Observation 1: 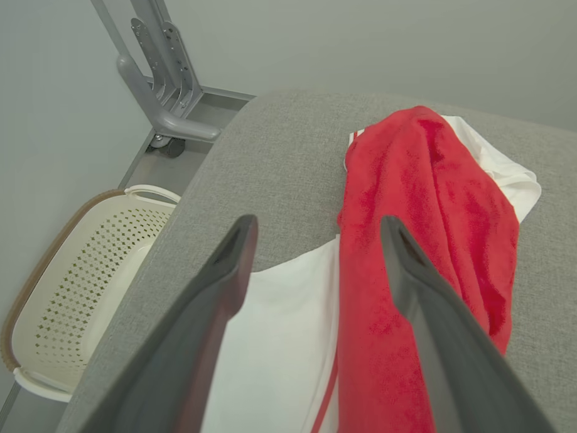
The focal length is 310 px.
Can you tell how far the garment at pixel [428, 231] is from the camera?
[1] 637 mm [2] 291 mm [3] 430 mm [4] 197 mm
[4] 197 mm

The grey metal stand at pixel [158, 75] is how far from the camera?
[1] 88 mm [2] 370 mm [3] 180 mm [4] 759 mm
[4] 759 mm

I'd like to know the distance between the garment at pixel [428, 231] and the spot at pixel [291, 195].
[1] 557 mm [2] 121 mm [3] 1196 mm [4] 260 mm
[2] 121 mm

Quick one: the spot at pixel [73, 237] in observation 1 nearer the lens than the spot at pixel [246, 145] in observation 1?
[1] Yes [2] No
[2] No

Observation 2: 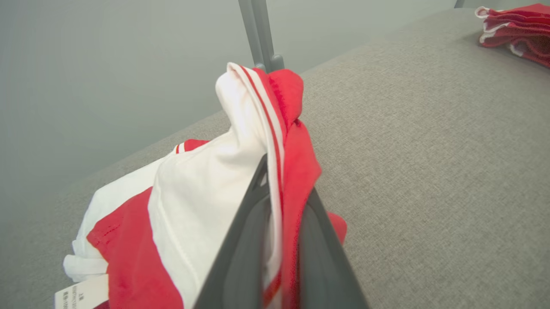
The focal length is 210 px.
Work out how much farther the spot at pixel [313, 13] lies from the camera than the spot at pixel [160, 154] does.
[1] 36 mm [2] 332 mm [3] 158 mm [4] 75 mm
[2] 332 mm

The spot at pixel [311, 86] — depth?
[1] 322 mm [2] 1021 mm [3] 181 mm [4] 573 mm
[1] 322 mm

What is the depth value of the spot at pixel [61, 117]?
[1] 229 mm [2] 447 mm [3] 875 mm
[2] 447 mm

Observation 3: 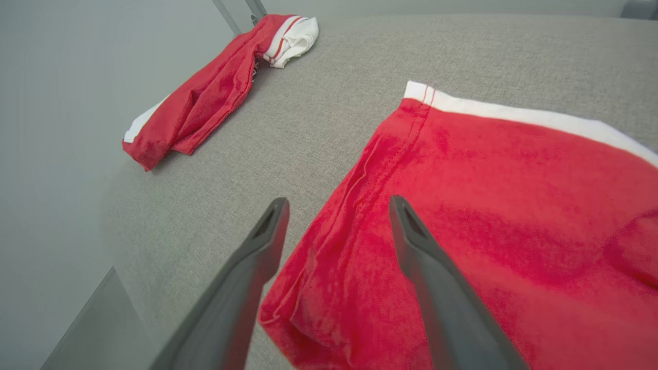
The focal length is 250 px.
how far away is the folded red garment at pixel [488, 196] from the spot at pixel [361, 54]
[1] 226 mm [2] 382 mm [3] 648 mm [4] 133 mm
[1] 226 mm

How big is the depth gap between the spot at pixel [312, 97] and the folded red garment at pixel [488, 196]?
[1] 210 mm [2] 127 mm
[2] 127 mm

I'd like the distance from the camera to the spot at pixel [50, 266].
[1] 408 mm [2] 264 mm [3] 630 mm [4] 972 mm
[3] 630 mm

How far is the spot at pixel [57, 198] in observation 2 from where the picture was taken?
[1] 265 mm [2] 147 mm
[1] 265 mm

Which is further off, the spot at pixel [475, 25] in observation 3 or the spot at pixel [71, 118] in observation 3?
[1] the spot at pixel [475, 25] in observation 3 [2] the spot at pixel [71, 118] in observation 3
[2] the spot at pixel [71, 118] in observation 3

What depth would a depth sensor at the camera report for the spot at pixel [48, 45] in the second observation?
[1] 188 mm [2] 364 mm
[2] 364 mm

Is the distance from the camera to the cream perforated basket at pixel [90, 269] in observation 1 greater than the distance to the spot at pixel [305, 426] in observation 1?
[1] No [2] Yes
[2] Yes

